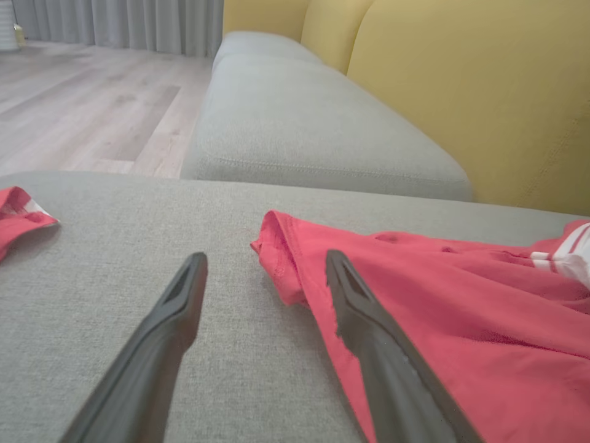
Which one's further back, the spot at (294, 54) or the spot at (110, 74)?
The spot at (110, 74) is farther.
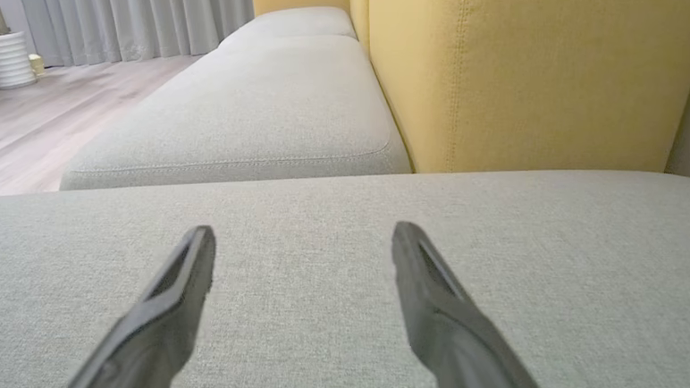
Which one's further back, the spot at (122, 343) or the spot at (648, 223)?
The spot at (648, 223) is farther.
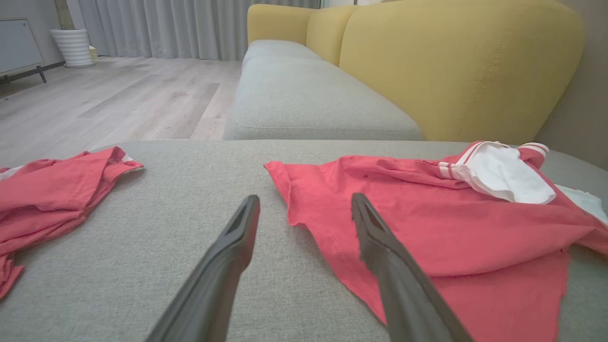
Which one's further back, the spot at (486, 103) or the spot at (336, 79)?
The spot at (336, 79) is farther.
